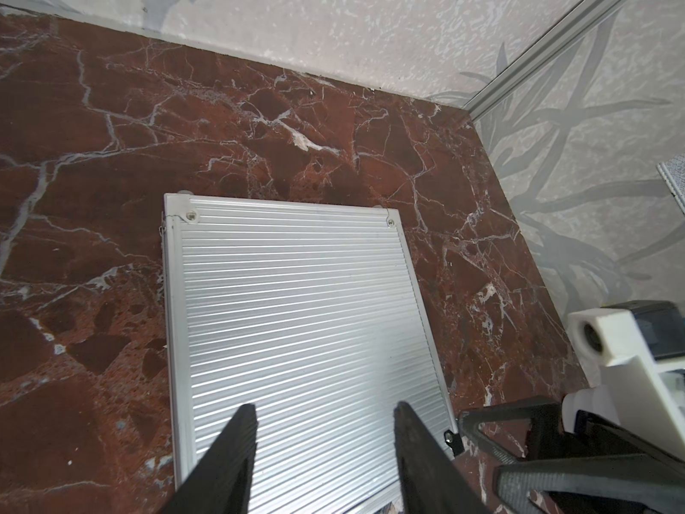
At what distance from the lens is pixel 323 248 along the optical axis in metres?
0.28

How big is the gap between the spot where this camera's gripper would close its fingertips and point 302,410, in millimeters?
132

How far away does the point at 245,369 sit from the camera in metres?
0.20

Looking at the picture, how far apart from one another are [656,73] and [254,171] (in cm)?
61.4

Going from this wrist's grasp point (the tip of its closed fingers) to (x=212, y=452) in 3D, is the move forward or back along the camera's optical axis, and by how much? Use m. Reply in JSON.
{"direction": "back", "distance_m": 0.025}

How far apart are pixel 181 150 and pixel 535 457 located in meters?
0.38

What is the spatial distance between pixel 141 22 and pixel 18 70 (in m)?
0.13

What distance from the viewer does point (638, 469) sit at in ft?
0.51

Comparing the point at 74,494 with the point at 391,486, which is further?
the point at 391,486

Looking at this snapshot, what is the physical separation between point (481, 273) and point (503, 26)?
0.38m

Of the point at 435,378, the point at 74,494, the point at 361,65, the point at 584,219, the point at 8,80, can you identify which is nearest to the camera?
the point at 74,494

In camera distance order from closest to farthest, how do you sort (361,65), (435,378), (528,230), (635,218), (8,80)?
(8,80) < (435,378) < (361,65) < (635,218) < (528,230)

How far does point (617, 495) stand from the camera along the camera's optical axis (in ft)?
0.50

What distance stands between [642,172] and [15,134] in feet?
2.52

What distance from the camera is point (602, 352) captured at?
201 millimetres

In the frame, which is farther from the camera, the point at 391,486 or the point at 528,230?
the point at 528,230

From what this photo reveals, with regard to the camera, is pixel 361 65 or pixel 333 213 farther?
pixel 361 65

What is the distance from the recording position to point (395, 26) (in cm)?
41.0

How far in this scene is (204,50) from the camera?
0.30m

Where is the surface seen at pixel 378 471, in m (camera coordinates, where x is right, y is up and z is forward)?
(0.028, -0.160, 0.233)

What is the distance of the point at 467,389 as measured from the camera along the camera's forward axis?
1.178 feet

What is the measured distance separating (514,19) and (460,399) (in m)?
0.55

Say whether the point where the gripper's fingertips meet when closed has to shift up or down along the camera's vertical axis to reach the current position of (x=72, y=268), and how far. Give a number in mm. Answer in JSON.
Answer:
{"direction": "up", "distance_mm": 43}

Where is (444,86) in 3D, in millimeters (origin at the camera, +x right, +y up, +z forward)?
(194, 308, 571)

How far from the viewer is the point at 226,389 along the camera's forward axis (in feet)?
0.57

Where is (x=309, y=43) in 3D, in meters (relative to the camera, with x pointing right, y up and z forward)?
(-0.045, 0.267, 0.380)

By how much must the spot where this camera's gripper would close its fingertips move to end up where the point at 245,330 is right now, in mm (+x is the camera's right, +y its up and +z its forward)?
(-65, -1, 112)
